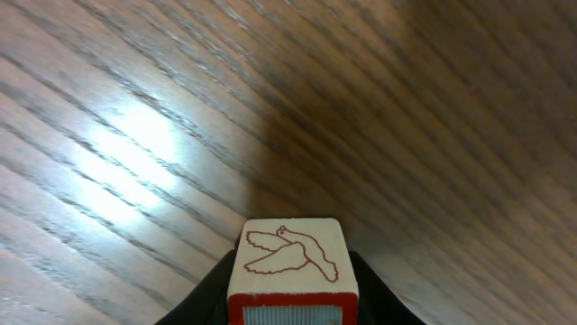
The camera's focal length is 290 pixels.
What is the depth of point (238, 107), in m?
0.080
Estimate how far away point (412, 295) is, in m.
0.109
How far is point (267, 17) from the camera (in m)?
0.072
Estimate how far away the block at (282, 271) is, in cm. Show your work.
Actual size ≈ 2.9 cm
Opposite edges: (233, 271), (352, 271)
Size in the image = 352 - 233 = 119 px
Distance from the camera = focal length × actual size / size in the image = 290 × 2.9 / 119 = 7.1 cm
